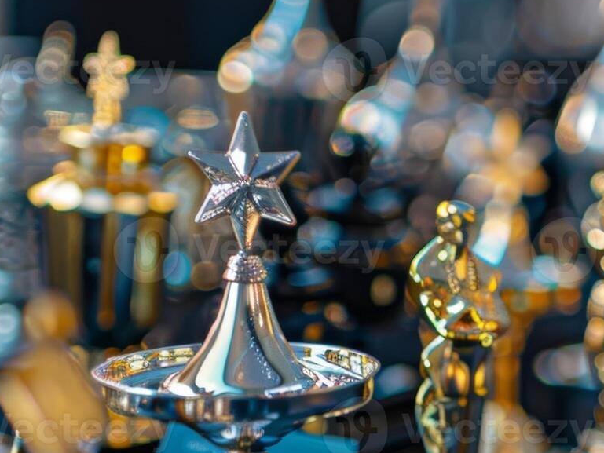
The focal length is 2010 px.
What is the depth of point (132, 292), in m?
1.426
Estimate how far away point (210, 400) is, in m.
0.959
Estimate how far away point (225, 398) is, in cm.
96.0
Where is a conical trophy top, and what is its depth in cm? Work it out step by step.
Location: (242, 330)
Endpoints: (233, 445), (244, 113)
Apparent span = √((244 − 233)² + (445 − 113)²) = 332 px
Actual span ≈ 16.4 cm
Distance from the camera = focal length × actual span / apparent span = 2010 × 16.4 / 332 = 99.3 cm
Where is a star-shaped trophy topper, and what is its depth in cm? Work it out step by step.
Location: (244, 183)
Endpoints: (237, 118), (248, 249)
Apparent span = √((248 − 237)² + (249 − 118)²) = 131 px
Actual span ≈ 6.6 cm
Distance from the camera = focal length × actual span / apparent span = 2010 × 6.6 / 131 = 101.3 cm
